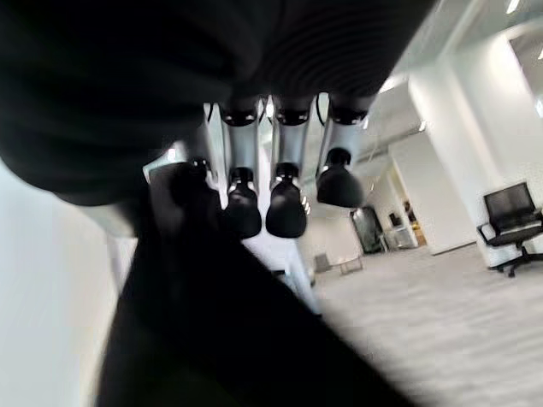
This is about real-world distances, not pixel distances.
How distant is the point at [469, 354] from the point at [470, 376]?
22 cm.
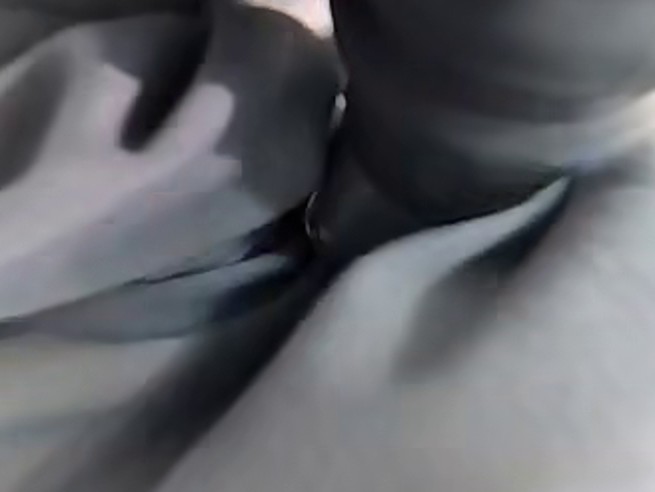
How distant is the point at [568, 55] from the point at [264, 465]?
7 cm.
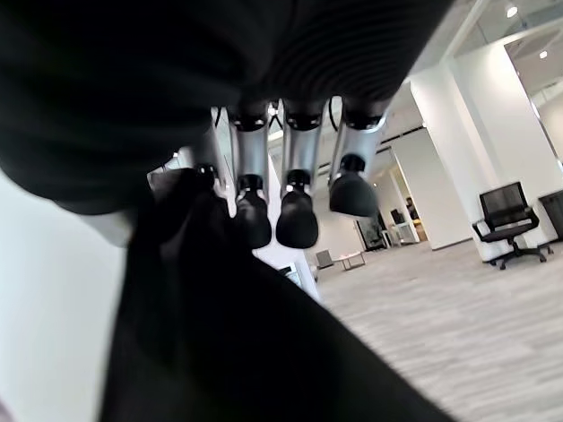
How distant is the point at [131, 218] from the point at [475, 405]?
160 cm.
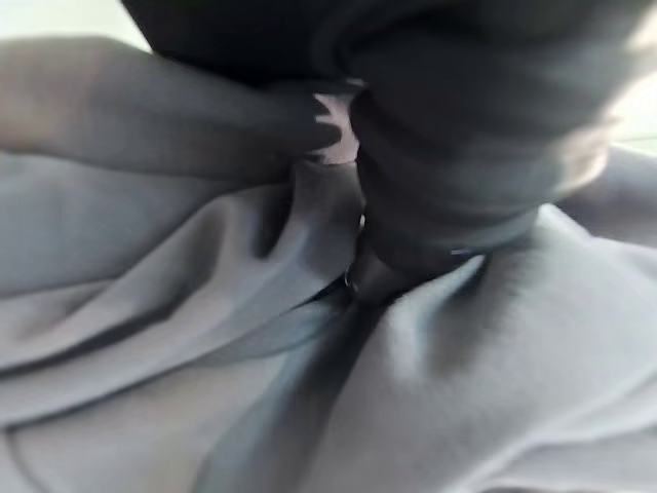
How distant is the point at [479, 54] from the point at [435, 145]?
2 cm.
